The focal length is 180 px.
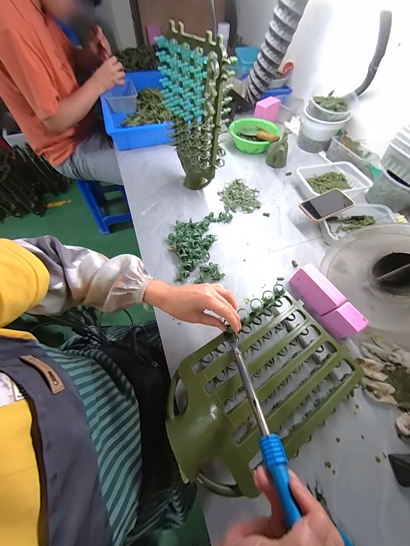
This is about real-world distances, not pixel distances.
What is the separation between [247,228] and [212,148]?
239 millimetres

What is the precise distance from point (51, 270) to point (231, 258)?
386 millimetres

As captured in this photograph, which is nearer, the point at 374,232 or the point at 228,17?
the point at 374,232

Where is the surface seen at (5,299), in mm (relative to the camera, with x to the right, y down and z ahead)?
(-236, 32, 218)

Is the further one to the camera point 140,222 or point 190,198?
point 190,198

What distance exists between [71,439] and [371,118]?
4.010 feet

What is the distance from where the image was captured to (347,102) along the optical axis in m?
0.68

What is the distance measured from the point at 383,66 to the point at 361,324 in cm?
86.3

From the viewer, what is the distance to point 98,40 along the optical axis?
2.589ft

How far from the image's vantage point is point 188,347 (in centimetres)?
39.6

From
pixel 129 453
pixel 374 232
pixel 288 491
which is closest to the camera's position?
pixel 288 491

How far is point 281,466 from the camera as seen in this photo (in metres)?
0.20

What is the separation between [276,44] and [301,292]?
95.6 cm

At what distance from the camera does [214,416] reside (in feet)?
0.96

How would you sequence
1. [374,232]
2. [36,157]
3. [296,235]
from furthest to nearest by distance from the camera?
[36,157] > [296,235] > [374,232]

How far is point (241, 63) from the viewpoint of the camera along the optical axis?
0.96 m

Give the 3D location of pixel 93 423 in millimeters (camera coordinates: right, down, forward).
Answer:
(-150, 203, 249)

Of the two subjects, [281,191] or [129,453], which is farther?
[281,191]

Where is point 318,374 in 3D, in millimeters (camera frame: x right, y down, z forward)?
(205, 183, 333)

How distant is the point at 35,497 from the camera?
153 millimetres

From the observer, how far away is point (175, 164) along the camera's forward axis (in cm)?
72.1

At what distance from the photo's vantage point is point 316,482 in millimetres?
295

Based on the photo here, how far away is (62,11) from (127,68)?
33.3 centimetres
